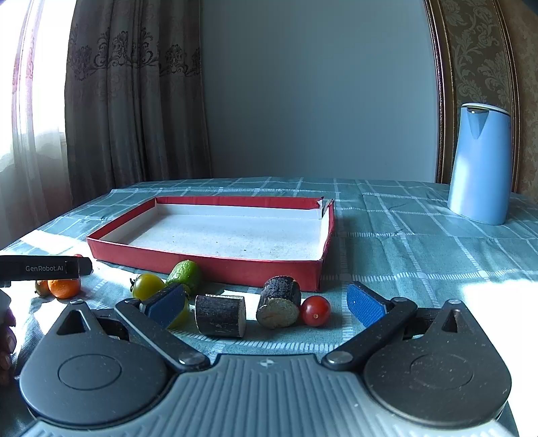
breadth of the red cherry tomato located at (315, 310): 0.024 meters.
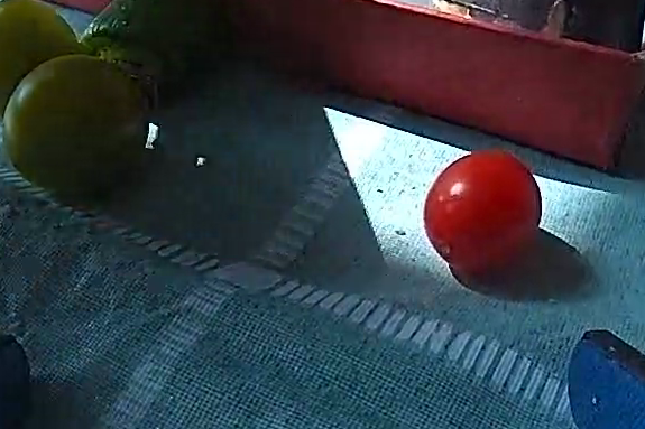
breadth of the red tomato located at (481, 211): 0.026 meters.
